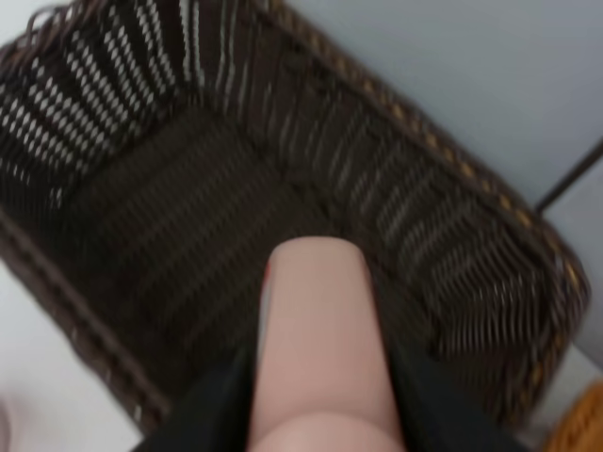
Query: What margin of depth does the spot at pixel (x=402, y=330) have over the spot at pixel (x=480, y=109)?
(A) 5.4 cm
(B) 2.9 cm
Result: A
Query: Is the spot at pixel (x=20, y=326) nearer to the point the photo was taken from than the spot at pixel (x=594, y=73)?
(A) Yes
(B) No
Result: B
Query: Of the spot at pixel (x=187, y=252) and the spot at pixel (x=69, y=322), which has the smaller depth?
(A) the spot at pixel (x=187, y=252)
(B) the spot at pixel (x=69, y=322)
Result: B
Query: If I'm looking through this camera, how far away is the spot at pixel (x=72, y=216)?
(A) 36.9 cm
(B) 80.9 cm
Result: A
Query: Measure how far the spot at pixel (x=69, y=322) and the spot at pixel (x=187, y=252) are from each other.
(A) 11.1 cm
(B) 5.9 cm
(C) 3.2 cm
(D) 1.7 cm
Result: A
